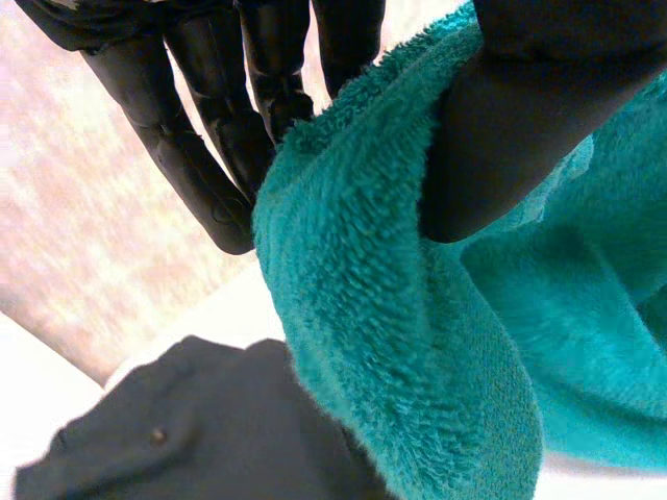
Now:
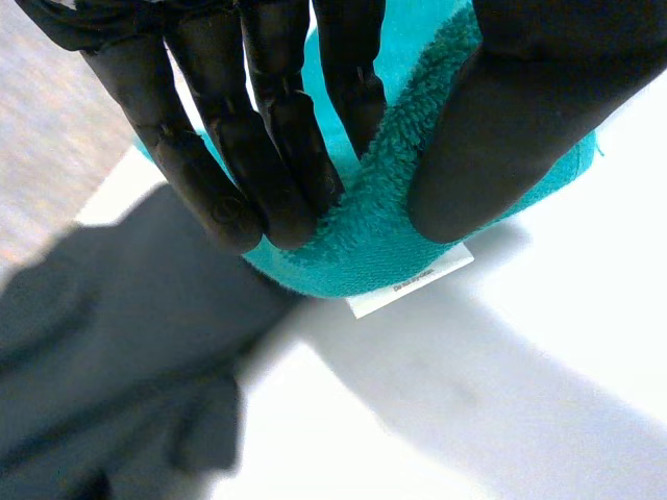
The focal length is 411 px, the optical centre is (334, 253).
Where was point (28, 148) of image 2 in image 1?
[173, 253]
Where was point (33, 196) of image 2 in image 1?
[163, 289]
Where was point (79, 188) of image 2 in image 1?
[199, 289]
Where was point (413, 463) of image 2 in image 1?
out of view
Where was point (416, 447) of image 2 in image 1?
out of view
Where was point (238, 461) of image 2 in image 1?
out of view
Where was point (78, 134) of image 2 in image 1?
[213, 249]
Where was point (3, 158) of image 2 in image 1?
[153, 258]
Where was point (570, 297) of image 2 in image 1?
out of view
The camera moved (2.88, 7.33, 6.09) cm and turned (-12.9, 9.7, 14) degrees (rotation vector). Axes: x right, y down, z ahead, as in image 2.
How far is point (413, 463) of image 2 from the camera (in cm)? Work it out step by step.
Match in image 1: out of view, so can't triangulate
Depth by eye ≈ 16.4 cm
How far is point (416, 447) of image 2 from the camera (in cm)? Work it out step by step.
Match in image 1: out of view, so can't triangulate
Depth by eye ≈ 16.5 cm
